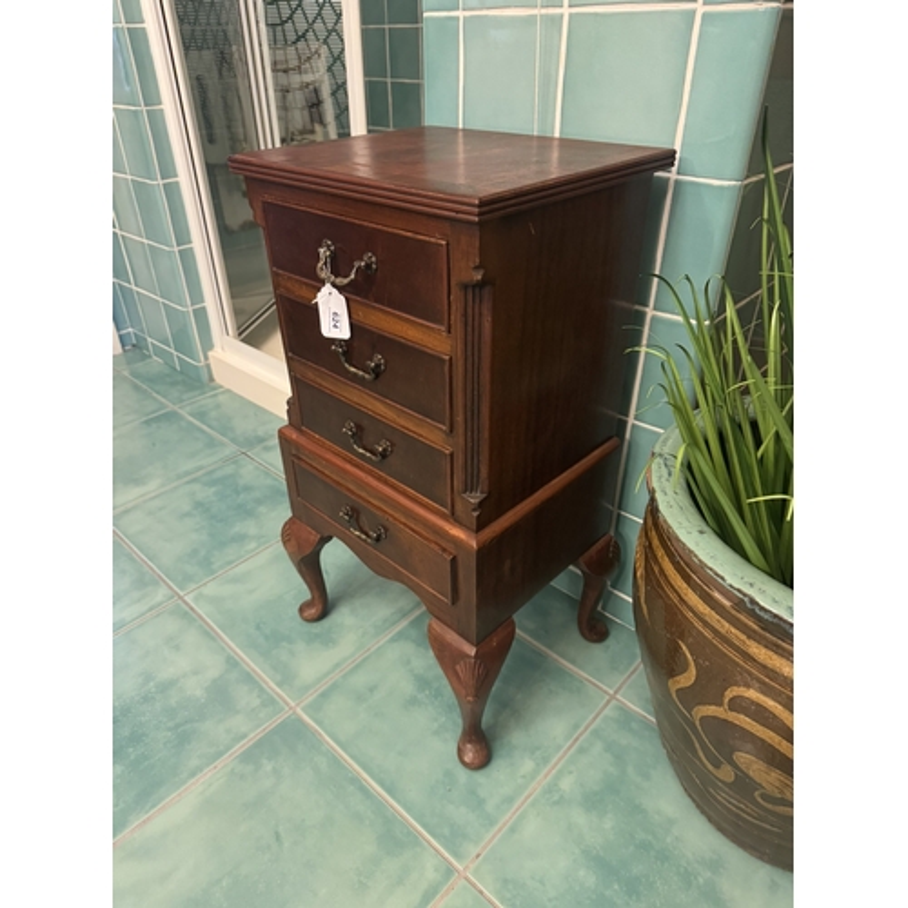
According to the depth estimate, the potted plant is 89.4cm from the camera.
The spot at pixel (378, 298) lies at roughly 94.8cm from the camera.
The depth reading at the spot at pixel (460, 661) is 111.5cm.
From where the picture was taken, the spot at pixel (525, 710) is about 128.8cm away.
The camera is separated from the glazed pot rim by 91.4cm.
